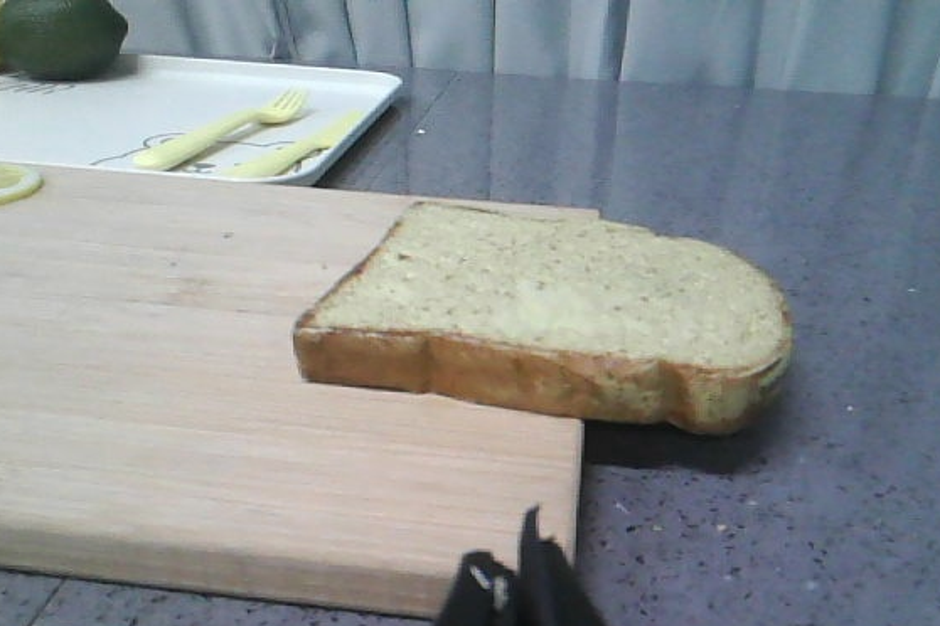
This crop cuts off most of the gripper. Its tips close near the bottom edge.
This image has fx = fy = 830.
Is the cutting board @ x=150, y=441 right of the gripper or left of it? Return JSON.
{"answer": "left"}
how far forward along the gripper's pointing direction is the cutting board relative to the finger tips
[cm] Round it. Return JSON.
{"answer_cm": 10}
